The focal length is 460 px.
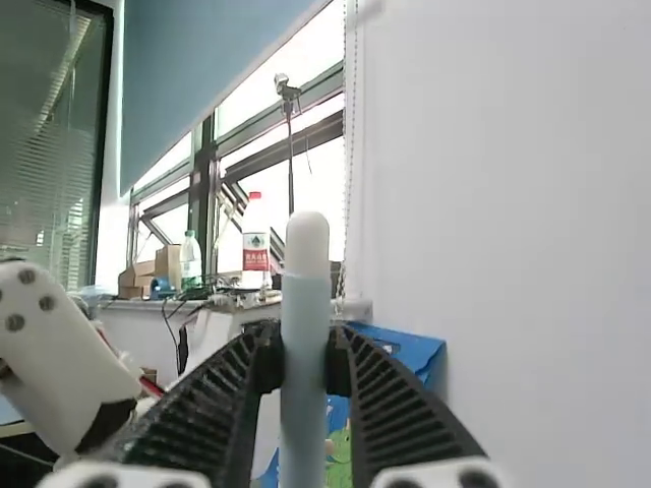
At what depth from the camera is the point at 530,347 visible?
51.4 cm

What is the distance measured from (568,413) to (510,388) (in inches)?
2.57

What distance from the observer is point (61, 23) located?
264.0 centimetres

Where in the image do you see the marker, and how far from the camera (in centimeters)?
[305, 295], 12.1 centimeters

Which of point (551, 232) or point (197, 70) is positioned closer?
point (551, 232)

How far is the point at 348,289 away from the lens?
2.478 ft

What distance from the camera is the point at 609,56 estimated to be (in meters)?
0.489

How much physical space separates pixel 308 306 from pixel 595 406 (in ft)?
1.483

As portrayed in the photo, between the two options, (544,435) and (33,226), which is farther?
(33,226)

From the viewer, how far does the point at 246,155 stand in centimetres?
165.6

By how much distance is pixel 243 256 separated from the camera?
1.234m

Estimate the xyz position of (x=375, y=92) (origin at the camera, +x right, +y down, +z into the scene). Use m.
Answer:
(0.067, -0.255, 0.767)

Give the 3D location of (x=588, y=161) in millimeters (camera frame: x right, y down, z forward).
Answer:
(270, -89, 492)

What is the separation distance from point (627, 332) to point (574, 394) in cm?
8.4

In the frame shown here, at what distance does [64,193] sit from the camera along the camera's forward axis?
8.606 ft

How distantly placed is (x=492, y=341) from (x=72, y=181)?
108.18 inches

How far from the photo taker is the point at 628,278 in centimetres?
44.9

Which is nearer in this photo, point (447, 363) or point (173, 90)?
point (447, 363)
